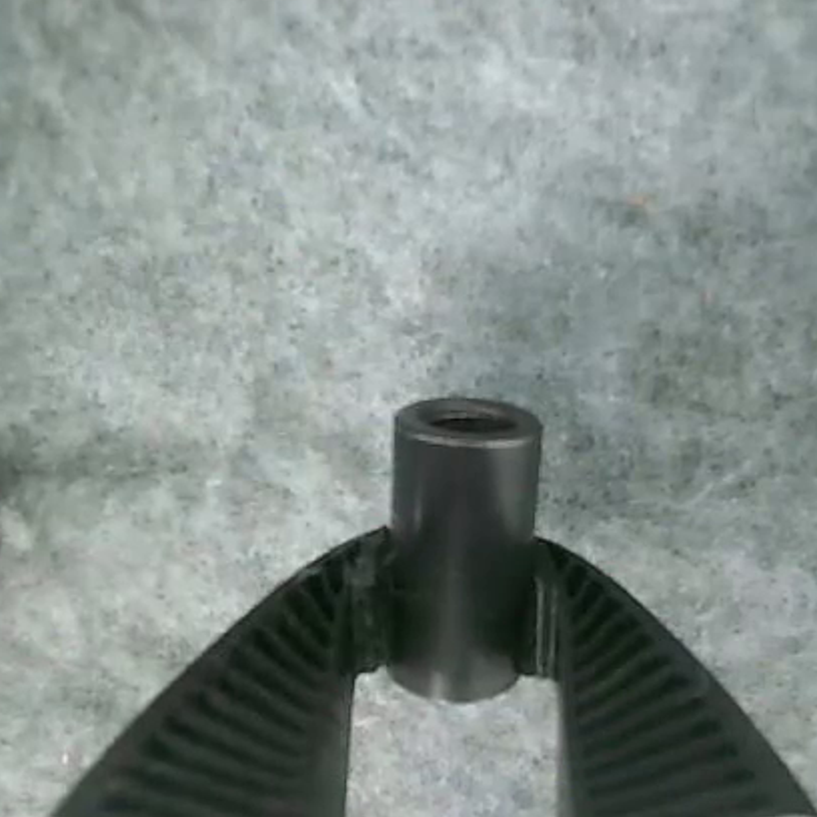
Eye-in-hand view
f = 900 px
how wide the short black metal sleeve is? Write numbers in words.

eighteen millimetres

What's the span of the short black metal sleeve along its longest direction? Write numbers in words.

thirty-nine millimetres

